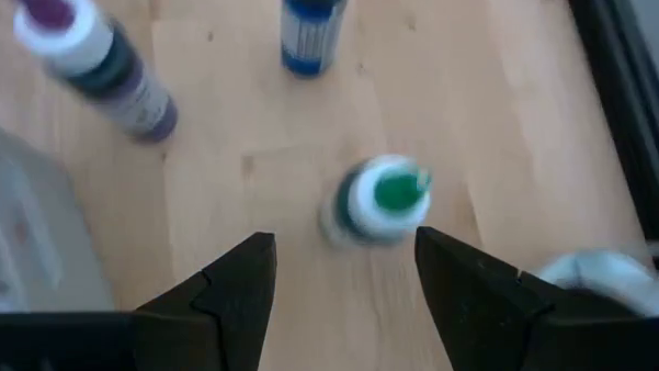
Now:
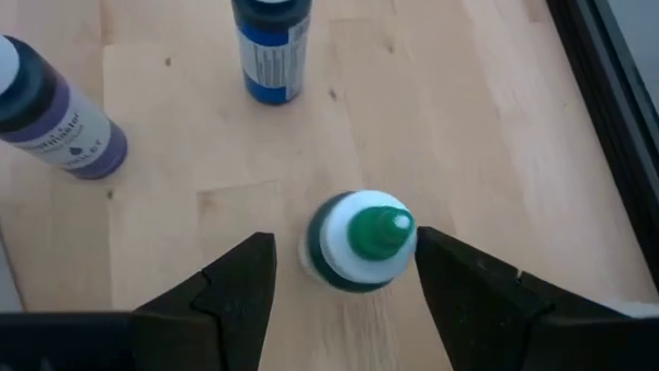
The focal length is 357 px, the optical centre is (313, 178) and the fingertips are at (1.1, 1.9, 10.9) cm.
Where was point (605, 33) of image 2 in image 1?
[618, 20]
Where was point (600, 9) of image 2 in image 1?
[615, 0]
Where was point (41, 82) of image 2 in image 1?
[124, 56]
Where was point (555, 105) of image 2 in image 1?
[563, 80]
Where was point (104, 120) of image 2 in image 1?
[162, 90]
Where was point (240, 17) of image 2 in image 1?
out of view
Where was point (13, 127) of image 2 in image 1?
[102, 93]
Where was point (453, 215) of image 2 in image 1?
[467, 182]
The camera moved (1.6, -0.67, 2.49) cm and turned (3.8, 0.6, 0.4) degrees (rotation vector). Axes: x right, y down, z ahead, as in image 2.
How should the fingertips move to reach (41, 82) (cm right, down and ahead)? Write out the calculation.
In image 1: (124, 56)
Lens distortion: small
With the camera's turn undone = (124, 56) rotated by (-3.8, -0.6, -0.4) degrees = (122, 83)
Shift in x = 122 - 41 = 81 px
Pixels from centre = 122 - 313 = -191 px
Depth = (focal length * move right - pixels from centre * move ahead) / shift = (357 * 1.6 - (-191) * 2.49) / 81 = (571.2 - (-475.59)) / 81 = 1046.79 / 81 = 12.9 cm
Right of the camera ~ -10.0 cm
Down from the camera ~ -3.5 cm
From the fingertips = (right, down, depth) - fingertips = (-10.0, -3.5, 12.9) - (1.1, 1.9, 10.9) = (-11.1, -5.4, 2.0) cm
Would closing now pinch that exact spot? no
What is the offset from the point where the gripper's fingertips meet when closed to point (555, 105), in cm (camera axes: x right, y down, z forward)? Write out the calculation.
In image 1: (563, 80)
Lens distortion: small
With the camera's turn undone = (563, 80) rotated by (-3.8, -0.6, -0.4) degrees = (553, 104)
Shift in x = 553 - 555 = -2 px, too small to triangulate
Depth by eye ~ 22.2 cm
Right of the camera ~ 15.2 cm
Down from the camera ~ -4.6 cm
From the fingertips = (right, down, depth) - fingertips = (15.2, -4.6, 22.2) - (1.1, 1.9, 10.9) = (14.1, -6.5, 11.3) cm
Would closing now pinch that exact spot? no
